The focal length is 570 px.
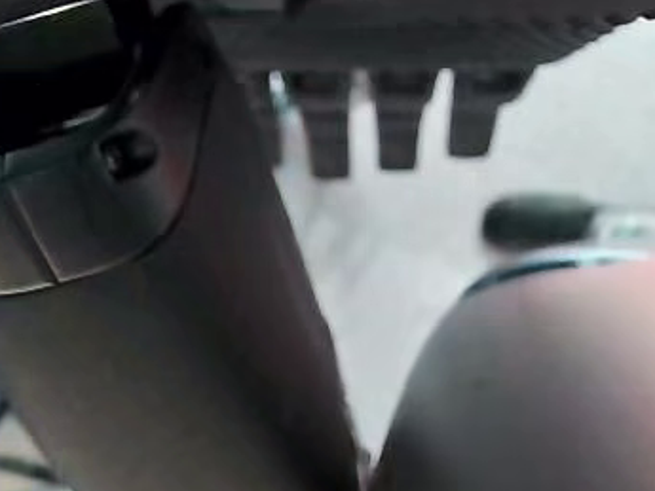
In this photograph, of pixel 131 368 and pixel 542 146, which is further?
pixel 542 146

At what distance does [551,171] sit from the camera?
1.974 feet

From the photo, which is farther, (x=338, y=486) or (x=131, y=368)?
(x=338, y=486)

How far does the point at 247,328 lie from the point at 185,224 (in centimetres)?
1.5

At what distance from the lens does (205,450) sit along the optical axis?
7.2 cm

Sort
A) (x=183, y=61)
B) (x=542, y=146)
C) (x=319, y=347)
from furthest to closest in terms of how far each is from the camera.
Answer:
(x=542, y=146), (x=319, y=347), (x=183, y=61)

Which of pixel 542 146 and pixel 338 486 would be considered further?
pixel 542 146

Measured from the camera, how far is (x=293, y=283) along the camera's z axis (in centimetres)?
7.3

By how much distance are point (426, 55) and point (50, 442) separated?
0.07m

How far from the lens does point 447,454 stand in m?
0.08

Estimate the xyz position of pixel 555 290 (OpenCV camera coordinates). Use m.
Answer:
(0.040, 0.008, 0.100)

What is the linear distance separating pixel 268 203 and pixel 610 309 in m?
0.06

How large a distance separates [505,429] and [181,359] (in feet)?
0.15

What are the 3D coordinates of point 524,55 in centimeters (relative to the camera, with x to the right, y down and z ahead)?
(2.7, -2.6, 7.9)

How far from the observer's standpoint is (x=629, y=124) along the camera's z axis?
0.62 meters

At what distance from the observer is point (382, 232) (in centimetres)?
63.8

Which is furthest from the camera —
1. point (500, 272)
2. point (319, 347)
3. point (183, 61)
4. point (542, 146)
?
point (542, 146)

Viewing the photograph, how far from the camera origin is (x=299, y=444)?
3.02 inches

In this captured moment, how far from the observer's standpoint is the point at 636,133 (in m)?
0.62

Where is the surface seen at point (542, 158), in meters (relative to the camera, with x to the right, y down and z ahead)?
(0.225, -0.092, 0.601)

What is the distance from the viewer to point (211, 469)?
2.89 inches
